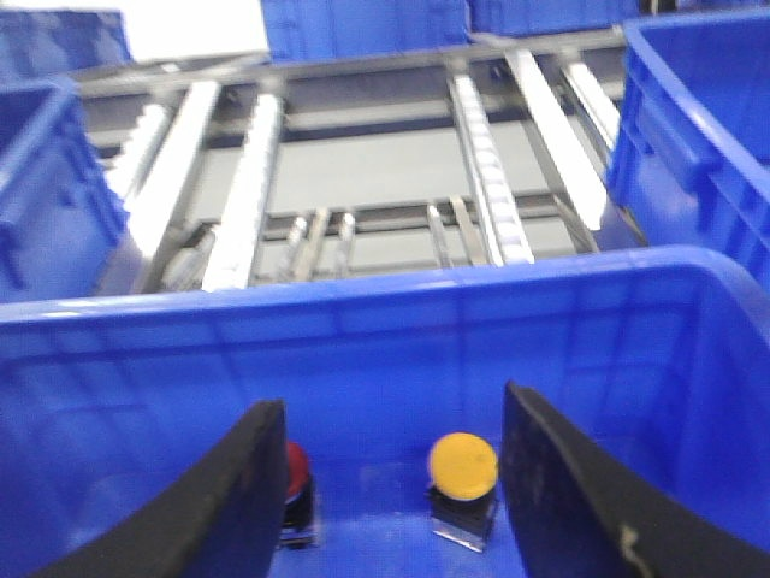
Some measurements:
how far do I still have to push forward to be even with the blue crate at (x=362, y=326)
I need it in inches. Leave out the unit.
8.2
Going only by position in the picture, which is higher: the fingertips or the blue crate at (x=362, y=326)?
the blue crate at (x=362, y=326)
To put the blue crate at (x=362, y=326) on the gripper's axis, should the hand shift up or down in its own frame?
down
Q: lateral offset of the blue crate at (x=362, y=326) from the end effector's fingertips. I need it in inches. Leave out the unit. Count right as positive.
-0.6
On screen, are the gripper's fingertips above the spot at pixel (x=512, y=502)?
yes
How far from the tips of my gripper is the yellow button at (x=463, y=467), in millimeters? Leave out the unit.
234
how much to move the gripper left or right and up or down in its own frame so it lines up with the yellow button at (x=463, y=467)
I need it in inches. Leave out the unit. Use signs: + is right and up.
(1.7, -5.8)
